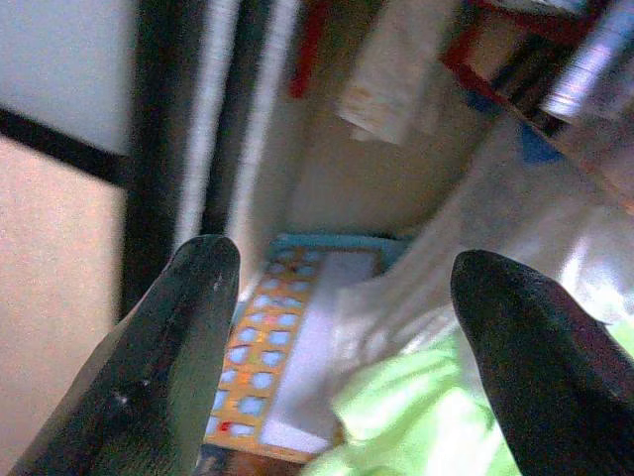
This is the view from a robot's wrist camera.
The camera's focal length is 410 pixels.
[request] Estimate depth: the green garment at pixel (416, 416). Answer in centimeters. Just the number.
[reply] 38.7
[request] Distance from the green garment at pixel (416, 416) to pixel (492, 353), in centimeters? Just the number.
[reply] 34.5
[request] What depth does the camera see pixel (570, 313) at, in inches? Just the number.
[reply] 2.7
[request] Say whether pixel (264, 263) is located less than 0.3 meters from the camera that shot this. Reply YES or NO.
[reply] NO
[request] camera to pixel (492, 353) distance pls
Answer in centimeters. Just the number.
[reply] 8.2
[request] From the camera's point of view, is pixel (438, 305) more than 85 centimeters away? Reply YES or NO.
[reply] NO
